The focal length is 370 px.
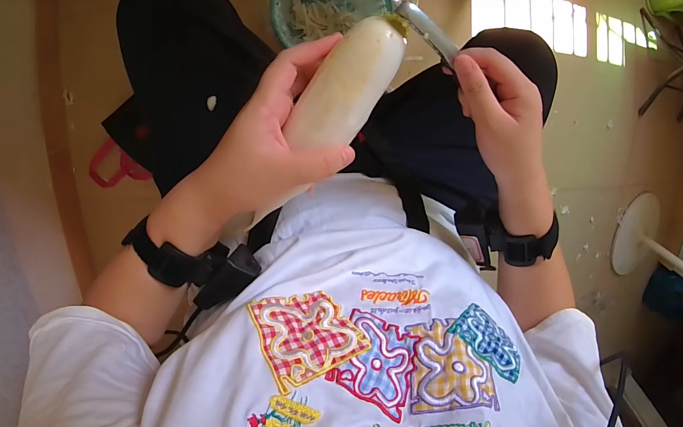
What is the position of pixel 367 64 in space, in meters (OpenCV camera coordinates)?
(0.019, -0.095, 0.223)

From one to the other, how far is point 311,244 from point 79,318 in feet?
0.676

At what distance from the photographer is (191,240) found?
26.3 cm

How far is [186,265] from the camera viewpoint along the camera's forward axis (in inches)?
10.79

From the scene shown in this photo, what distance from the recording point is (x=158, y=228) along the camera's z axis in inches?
10.15

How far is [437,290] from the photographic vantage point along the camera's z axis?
28.7 centimetres

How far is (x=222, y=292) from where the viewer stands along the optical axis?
305 mm

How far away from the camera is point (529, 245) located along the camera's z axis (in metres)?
0.307

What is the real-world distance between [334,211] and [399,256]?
0.074 meters

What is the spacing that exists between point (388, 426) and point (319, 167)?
0.172 metres

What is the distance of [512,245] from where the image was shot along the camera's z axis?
1.037 ft

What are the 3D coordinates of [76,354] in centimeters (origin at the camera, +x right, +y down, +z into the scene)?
(-18.3, 11.1, 19.8)

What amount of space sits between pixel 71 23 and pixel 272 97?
44.62 inches

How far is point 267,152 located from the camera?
0.766 ft

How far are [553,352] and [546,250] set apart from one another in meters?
0.099

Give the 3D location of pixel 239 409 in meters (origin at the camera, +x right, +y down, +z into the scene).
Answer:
(-0.050, 0.110, 0.175)

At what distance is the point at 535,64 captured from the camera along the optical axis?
0.501 m

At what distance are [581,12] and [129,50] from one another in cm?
138.8
